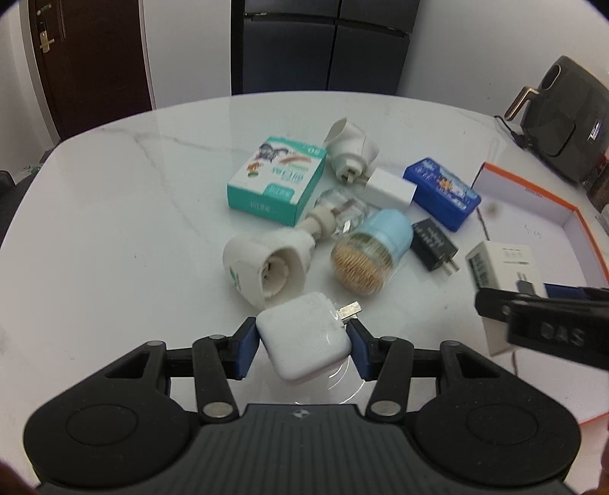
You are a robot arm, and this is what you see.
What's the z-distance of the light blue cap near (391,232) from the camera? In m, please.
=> I'd estimate 0.213 m.
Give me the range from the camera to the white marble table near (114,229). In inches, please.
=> That's 9.7 in.
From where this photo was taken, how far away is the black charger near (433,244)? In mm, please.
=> Roughly 244 mm.
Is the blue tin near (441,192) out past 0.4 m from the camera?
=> no
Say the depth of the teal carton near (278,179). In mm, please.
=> Close to 257 mm.
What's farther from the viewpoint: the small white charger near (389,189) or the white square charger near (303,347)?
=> The small white charger sits farther back.
